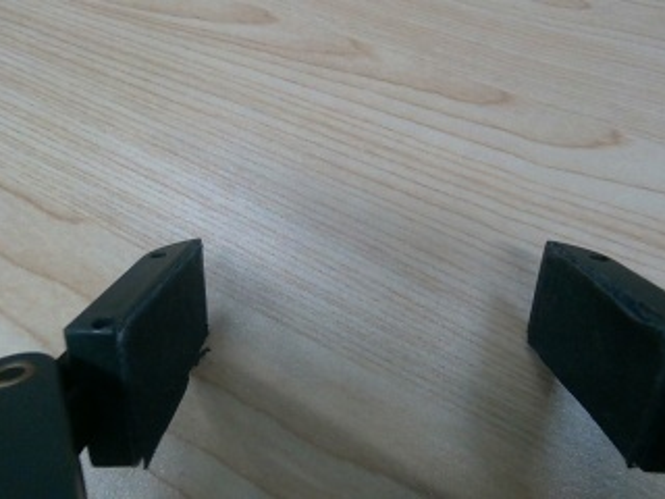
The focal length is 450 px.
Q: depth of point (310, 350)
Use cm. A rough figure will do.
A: 10 centimetres.
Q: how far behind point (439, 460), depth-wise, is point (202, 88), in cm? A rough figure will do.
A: 5 centimetres.
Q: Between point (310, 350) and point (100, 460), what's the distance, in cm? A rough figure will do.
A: 5 centimetres.
